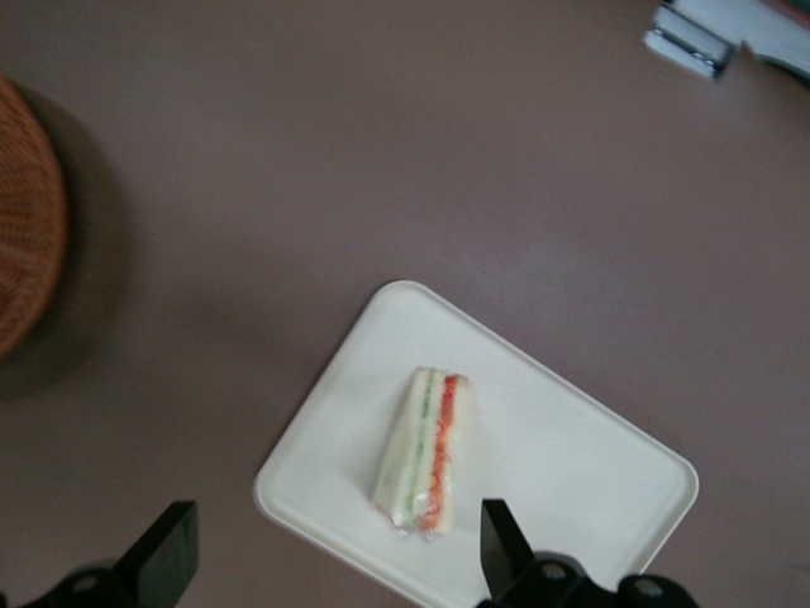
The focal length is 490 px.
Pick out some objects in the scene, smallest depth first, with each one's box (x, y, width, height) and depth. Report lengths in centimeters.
- brown wicker basket: [0, 77, 67, 280], 42.1 cm
- white tray: [254, 281, 443, 327], 47.9 cm

